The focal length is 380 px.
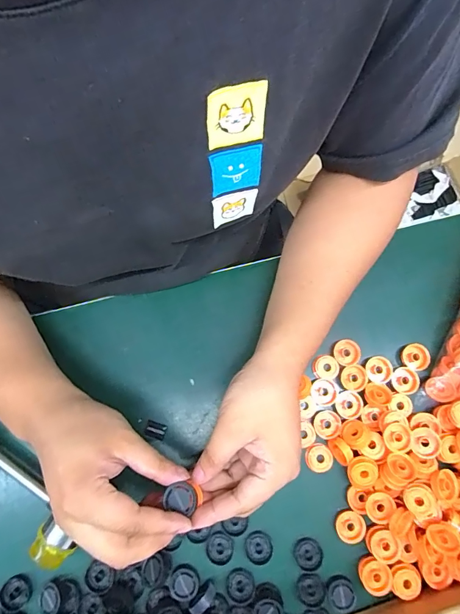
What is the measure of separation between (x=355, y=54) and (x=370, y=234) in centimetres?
16.1

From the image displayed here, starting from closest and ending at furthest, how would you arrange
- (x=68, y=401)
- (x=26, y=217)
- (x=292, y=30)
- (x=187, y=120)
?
1. (x=292, y=30)
2. (x=187, y=120)
3. (x=26, y=217)
4. (x=68, y=401)

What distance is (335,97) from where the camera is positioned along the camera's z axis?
236mm

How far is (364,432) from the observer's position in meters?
0.343

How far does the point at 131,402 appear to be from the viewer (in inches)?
14.56

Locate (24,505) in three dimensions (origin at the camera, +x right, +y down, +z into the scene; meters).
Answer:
(-0.192, 0.185, 0.357)

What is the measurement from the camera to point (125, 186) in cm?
25.0

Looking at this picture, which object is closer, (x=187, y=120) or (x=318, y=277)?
(x=187, y=120)

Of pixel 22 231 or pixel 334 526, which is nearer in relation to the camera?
pixel 22 231

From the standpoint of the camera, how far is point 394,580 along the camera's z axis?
0.327 meters

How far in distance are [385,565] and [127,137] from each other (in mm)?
391

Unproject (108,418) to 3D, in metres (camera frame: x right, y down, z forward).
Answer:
(-0.094, 0.086, 0.293)

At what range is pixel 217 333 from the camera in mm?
402

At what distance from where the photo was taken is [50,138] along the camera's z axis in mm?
207

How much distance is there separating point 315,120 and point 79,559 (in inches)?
16.32

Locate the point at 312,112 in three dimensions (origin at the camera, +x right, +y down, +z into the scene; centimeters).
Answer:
(5.3, -12.3, 24.1)

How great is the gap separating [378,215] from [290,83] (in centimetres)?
16.7

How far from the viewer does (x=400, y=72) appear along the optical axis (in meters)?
0.236

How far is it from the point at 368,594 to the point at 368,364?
0.197 m

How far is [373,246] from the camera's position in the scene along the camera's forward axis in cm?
34.5

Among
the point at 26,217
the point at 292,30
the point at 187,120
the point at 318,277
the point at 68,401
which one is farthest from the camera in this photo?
the point at 318,277

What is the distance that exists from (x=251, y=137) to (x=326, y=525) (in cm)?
33.6

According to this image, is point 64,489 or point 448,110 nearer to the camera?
point 64,489
